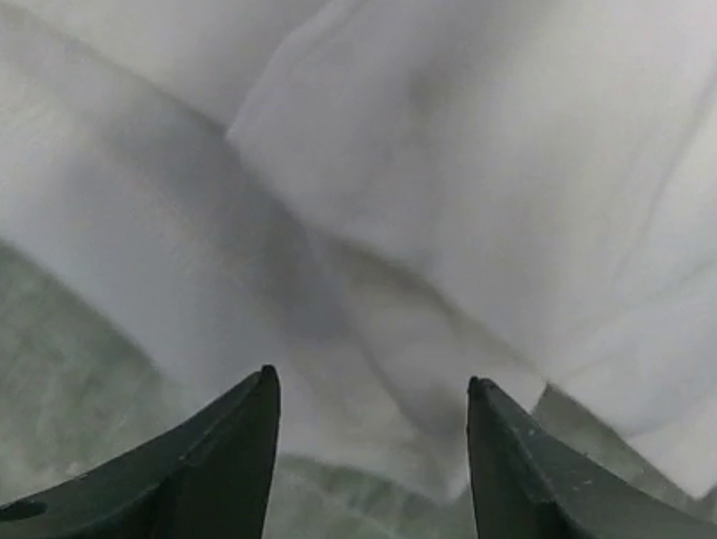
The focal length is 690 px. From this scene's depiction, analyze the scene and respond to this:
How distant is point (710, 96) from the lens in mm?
155

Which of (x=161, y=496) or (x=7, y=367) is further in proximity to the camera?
(x=7, y=367)

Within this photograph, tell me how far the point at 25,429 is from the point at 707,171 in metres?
0.175

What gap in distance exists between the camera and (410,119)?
0.151 metres

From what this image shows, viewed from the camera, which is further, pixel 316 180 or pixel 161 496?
pixel 316 180

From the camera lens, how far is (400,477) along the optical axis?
18.9cm

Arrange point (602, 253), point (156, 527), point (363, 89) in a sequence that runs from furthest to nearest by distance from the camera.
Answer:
point (602, 253), point (363, 89), point (156, 527)

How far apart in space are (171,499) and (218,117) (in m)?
0.088

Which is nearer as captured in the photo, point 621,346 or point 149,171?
point 149,171

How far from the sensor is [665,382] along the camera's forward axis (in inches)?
7.68

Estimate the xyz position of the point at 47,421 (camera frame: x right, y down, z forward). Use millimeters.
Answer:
(-73, 36, 164)

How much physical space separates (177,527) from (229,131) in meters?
0.088

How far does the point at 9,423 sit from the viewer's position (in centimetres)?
16.2

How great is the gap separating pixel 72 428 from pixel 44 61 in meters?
0.083

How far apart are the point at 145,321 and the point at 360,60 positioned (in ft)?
0.249

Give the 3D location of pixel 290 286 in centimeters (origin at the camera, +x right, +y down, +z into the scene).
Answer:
(-1.6, 0.4, 16.3)

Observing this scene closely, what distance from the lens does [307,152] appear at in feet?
0.489

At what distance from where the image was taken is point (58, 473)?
0.169m

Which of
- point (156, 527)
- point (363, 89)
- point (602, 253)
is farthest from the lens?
point (602, 253)

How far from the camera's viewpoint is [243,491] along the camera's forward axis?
0.380ft

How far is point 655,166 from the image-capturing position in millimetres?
160

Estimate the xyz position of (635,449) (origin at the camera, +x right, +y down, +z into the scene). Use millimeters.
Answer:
(86, 55, 203)
